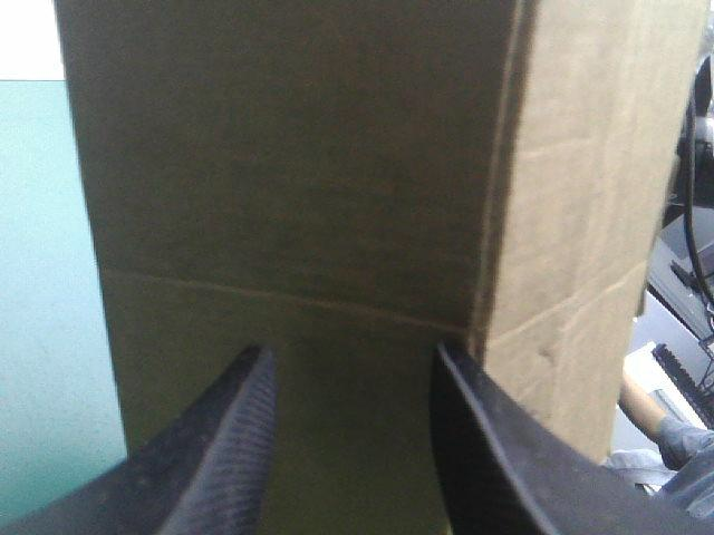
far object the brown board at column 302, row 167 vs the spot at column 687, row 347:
The spot at column 687, row 347.
